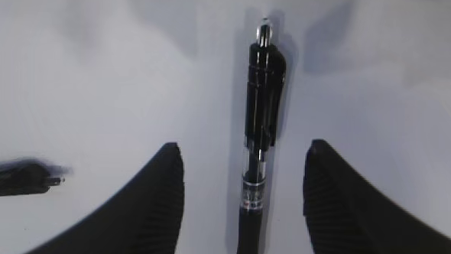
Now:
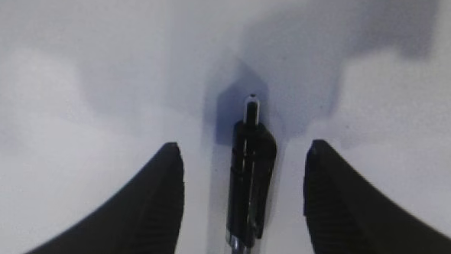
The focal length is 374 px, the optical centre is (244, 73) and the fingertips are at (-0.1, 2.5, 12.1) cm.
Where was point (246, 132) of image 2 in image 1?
[259, 49]
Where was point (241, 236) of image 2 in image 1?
[257, 140]
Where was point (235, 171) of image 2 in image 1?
[251, 85]
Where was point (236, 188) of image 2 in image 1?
[252, 99]
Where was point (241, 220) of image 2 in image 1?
[256, 126]
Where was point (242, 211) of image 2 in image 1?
[257, 118]
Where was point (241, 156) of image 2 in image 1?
[255, 70]
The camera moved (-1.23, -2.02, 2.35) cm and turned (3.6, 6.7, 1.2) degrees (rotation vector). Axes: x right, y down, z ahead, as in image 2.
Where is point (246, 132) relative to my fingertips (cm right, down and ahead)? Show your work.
In image 1: (259, 49)
Lens distortion: small
With the camera's turn undone = (259, 49) rotated by (-3.6, -6.7, -1.2) degrees = (215, 73)
Parallax in y = 73 - 132 = -59 px
Pixels from centre = 73 - 73 = 0 px
Depth = (focal length * move down - pixels from centre * move ahead) / parallax = (374 * (-2.02) - 0 * 2.35) / (-59) = (-755.48 - 0) / (-59) = -755.48 / (-59) = 12.8 cm
Right of the camera = (x - centre x) * depth / focal length = (246 - 244) * 12.8 / 374 = 0.1 cm
Down from the camera = (y - centre y) * depth / focal length = (132 - 73) * 12.8 / 374 = 2.0 cm
From the fingertips = (right, down, depth) - fingertips = (0.1, 2.0, 12.8) - (-0.1, 2.5, 12.1) = (0.2, -0.5, 0.7) cm
Between the fingers? maybe
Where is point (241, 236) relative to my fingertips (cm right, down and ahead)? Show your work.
In image 1: (257, 140)
Lens distortion: small
With the camera's turn undone = (257, 140) rotated by (-3.6, -6.7, -1.2) degrees = (215, 165)
Parallax in y = 165 - 236 = -71 px
Pixels from centre = 165 - 73 = 92 px
Depth = (focal length * move down - pixels from centre * move ahead) / parallax = (374 * (-2.02) - 92 * 2.35) / (-71) = (-755.48 - 216.2) / (-71) = -971.68 / (-71) = 13.7 cm
Right of the camera = (x - centre x) * depth / focal length = (241 - 244) * 13.7 / 374 = -0.1 cm
Down from the camera = (y - centre y) * depth / focal length = (236 - 73) * 13.7 / 374 = 6.0 cm
From the fingertips = (right, down, depth) - fingertips = (-0.1, 6.0, 13.7) - (-0.1, 2.5, 12.1) = (0.0, 3.5, 1.6) cm
Between the fingers? no
